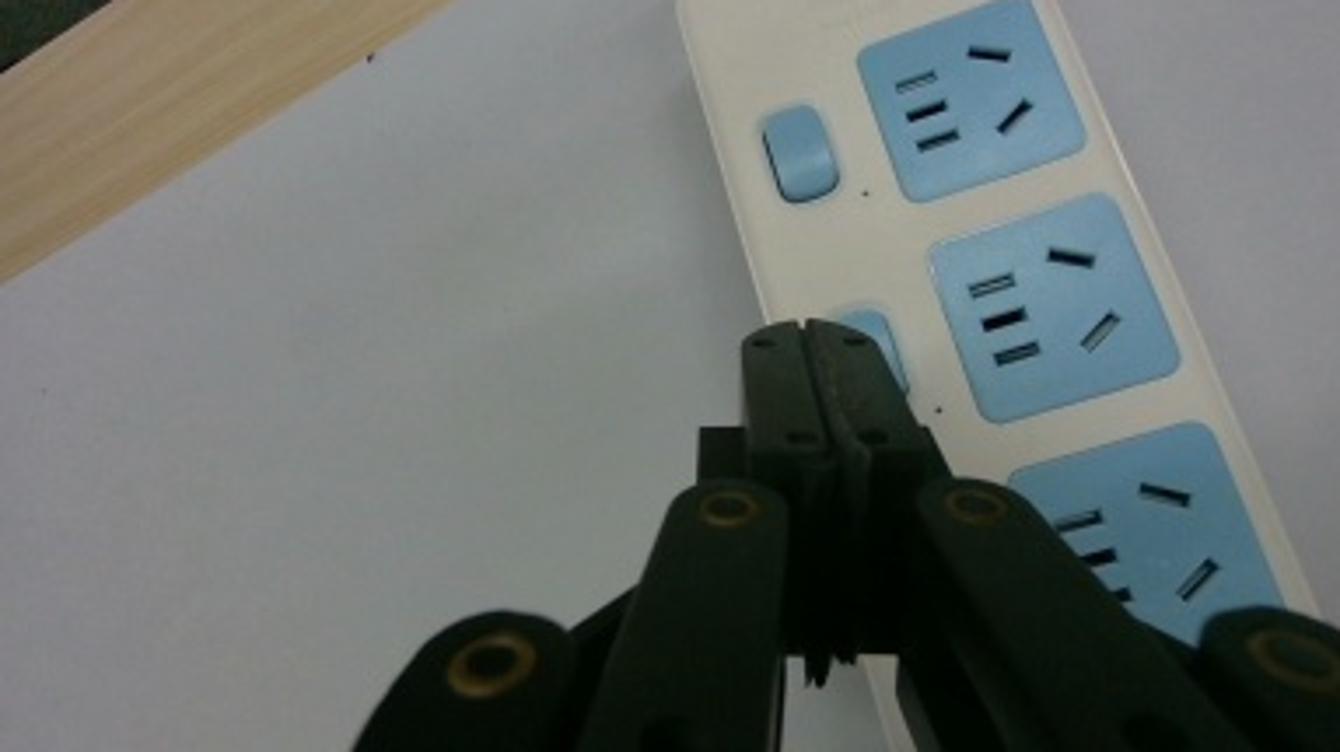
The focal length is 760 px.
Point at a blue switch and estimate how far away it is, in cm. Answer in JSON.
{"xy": [795, 152], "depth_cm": 14.5}
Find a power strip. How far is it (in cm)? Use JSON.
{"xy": [1051, 316], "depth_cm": 13.1}
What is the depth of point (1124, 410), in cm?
12.6
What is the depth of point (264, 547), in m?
0.184
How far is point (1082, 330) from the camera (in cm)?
12.9
